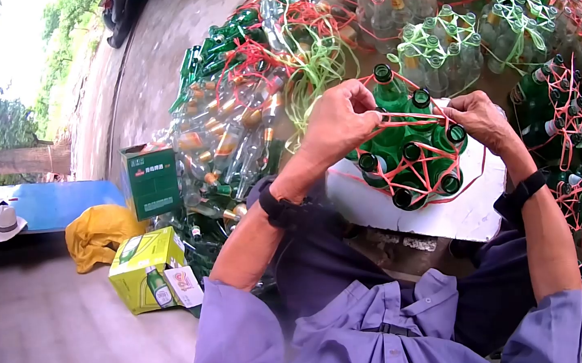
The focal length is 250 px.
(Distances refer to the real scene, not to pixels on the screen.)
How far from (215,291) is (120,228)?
1223 millimetres

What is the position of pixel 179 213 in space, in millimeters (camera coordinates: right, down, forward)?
(-584, 155, 1208)

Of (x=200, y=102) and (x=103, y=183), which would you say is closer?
(x=200, y=102)

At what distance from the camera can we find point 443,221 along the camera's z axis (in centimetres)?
50.0

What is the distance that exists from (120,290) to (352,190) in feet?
2.98

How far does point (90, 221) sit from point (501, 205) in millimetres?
1622

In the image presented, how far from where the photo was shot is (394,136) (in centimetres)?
42.9

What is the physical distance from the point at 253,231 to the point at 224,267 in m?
0.07

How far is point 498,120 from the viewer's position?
0.794 feet

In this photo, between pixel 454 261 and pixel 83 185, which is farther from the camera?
pixel 83 185

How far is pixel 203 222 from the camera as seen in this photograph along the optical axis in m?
1.01

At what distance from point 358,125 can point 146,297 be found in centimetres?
96.3

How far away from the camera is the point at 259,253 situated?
30.6 cm

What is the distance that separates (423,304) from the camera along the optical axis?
356 millimetres

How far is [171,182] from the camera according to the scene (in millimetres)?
970

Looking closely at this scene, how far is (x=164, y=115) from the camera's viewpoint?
1.45 meters

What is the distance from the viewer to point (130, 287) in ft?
2.46

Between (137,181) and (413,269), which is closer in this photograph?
(413,269)

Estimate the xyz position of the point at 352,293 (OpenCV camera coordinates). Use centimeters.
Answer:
(11.3, 21.0, 42.8)

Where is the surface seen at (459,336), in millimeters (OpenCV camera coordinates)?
(289, 269, 298)

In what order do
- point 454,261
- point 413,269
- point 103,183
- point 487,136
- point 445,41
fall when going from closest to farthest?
point 487,136
point 445,41
point 454,261
point 413,269
point 103,183

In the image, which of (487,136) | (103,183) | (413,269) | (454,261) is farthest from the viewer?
(103,183)

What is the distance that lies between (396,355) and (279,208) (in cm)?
25.6
